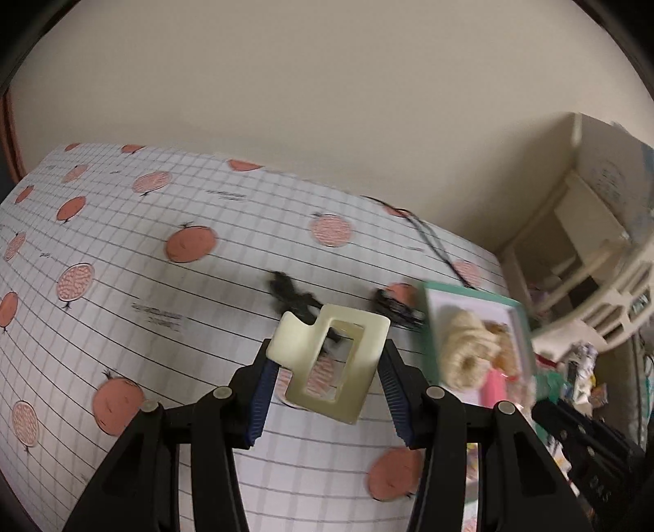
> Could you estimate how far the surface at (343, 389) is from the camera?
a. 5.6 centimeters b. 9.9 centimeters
b. 9.9 centimeters
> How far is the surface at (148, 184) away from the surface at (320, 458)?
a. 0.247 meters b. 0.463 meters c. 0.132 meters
b. 0.463 meters
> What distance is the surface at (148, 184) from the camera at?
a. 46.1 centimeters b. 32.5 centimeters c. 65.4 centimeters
b. 32.5 centimeters
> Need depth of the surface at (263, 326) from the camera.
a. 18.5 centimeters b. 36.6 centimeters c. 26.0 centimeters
c. 26.0 centimeters
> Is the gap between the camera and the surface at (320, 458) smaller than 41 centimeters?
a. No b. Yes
b. Yes
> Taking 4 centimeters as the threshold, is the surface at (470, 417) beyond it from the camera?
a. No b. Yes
b. Yes
